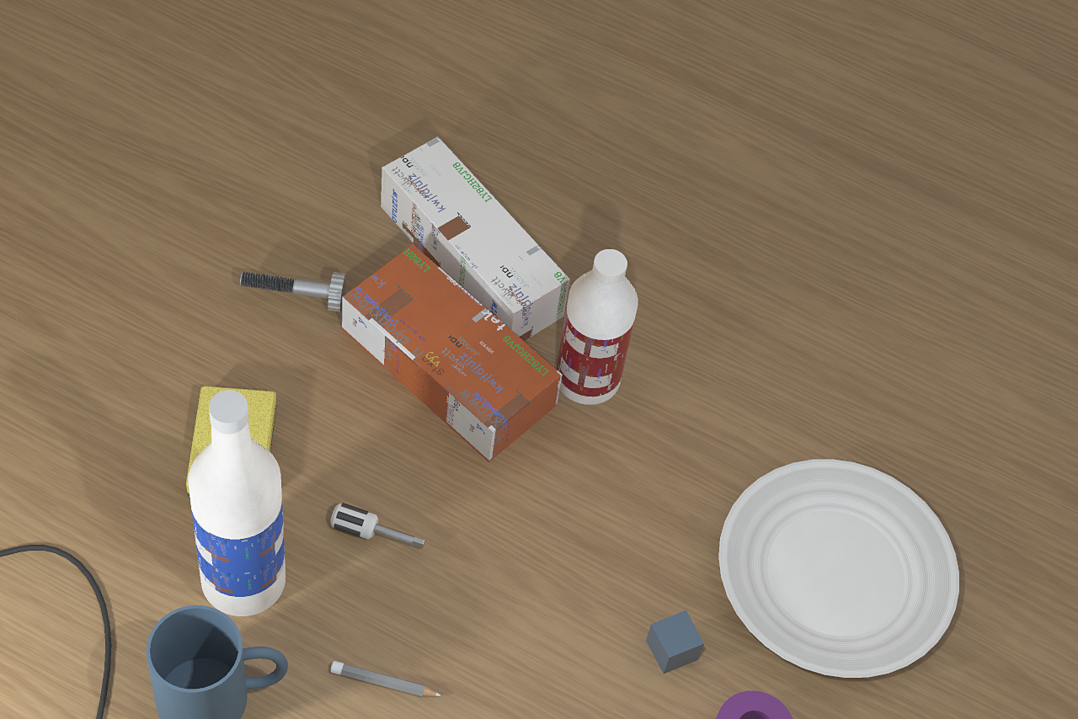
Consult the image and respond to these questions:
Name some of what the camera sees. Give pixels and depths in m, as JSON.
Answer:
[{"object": "box", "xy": [473, 238], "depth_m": 1.949}, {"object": "mug", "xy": [202, 662], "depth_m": 1.755}]

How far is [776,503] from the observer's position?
188.3 cm

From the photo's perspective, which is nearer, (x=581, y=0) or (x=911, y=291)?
(x=911, y=291)

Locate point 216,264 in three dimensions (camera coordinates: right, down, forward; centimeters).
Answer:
(-32.1, -9.4, 198.8)

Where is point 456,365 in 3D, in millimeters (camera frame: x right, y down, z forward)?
(-78, 6, 1879)

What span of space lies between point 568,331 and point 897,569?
1.244 feet

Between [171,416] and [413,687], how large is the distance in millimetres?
361

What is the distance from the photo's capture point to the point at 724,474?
6.260ft

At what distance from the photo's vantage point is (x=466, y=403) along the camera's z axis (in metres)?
1.857

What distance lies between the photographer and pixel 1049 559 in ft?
6.195

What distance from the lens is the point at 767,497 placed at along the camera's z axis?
1.881 metres

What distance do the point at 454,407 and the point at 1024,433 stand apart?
56.5 centimetres

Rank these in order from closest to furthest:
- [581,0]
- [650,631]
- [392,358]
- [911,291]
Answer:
[650,631]
[392,358]
[911,291]
[581,0]

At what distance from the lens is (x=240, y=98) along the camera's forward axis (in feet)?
6.904

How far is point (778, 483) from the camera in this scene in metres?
1.888

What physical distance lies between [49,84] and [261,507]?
2.222ft

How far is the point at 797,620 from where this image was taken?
5.992 feet

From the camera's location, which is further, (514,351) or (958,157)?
(958,157)
